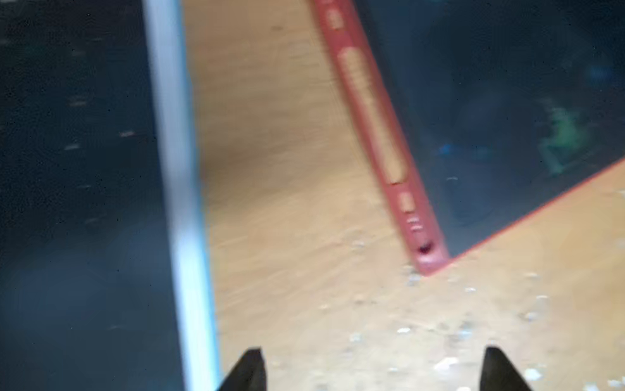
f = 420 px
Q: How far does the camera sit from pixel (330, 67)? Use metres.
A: roughly 0.181 m
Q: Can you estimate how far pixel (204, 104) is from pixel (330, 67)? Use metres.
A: roughly 0.055 m
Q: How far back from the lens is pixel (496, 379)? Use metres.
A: roughly 0.084 m
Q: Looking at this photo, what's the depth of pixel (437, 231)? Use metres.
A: roughly 0.193 m
